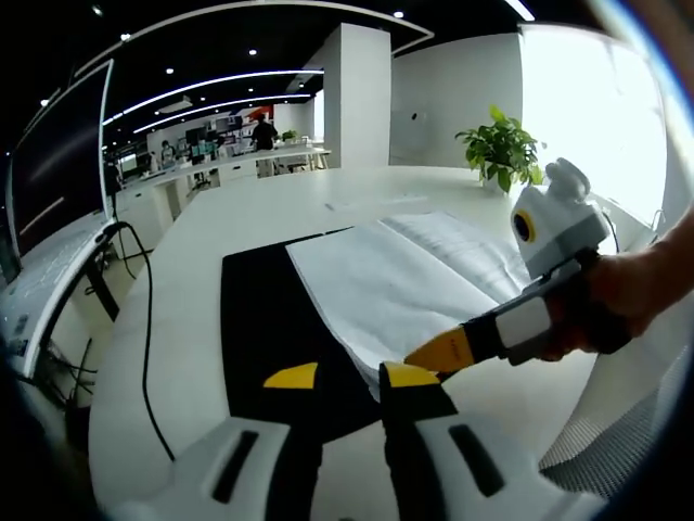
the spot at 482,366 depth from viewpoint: 0.17 m.
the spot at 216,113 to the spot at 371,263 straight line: 7.00 m.
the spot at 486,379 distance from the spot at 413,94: 3.87 m.
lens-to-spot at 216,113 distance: 4.58 m.
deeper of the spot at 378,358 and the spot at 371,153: The spot at 371,153.
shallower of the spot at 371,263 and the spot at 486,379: The spot at 486,379.
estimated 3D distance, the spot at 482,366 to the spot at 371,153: 3.09 m.
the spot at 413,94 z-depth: 2.80 m.
